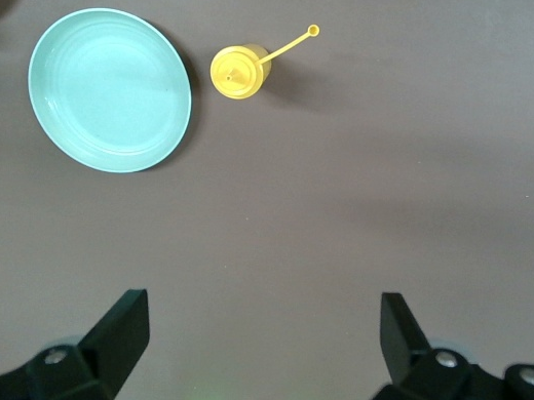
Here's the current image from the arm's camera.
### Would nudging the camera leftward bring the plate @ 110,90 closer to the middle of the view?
Yes.

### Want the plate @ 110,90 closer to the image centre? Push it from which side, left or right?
Left.

